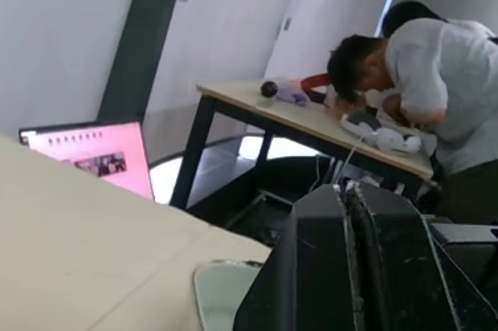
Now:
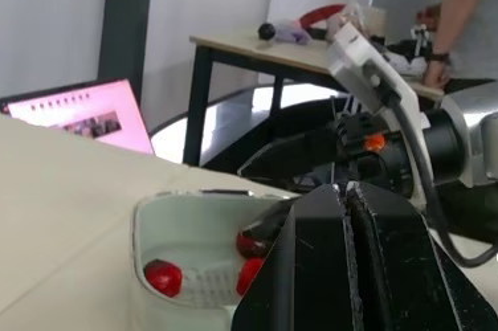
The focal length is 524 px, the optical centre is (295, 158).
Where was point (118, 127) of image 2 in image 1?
[122, 167]
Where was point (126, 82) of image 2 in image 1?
[137, 124]
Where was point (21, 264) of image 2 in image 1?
[66, 310]
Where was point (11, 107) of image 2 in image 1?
[30, 138]
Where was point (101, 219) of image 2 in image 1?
[134, 270]
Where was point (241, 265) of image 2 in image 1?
out of view
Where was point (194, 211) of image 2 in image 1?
[236, 279]
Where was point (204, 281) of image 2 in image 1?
out of view
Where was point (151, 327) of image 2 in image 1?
out of view
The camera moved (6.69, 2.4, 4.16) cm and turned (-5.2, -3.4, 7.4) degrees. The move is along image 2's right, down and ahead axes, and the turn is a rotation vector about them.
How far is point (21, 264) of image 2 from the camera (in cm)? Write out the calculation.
Same point in image 1: (66, 310)
Lens distortion: small
With the camera's turn undone = (66, 310) rotated by (5.2, 3.4, -7.4) degrees = (124, 282)
Shift in x = 124 - 21 = 103 px
Pixels from centre = 124 - 295 = -171 px
Depth = (focal length · move right - pixels from centre · move ahead) / shift = (524 · 6.69 - (-171) · 4.16) / 103 = (3505.56 - (-711.36)) / 103 = 4216.92 / 103 = 40.9 cm
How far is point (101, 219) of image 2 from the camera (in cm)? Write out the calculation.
Same point in image 1: (134, 270)
Lens distortion: small
With the camera's turn undone = (134, 270) rotated by (5.2, 3.4, -7.4) degrees = (182, 237)
Shift in x = 182 - 101 = 81 px
Pixels from centre = 182 - 295 = -113 px
Depth = (focal length · move right - pixels from centre · move ahead) / shift = (524 · 6.69 - (-113) · 4.16) / 81 = (3505.56 - (-470.08)) / 81 = 3975.64 / 81 = 49.1 cm
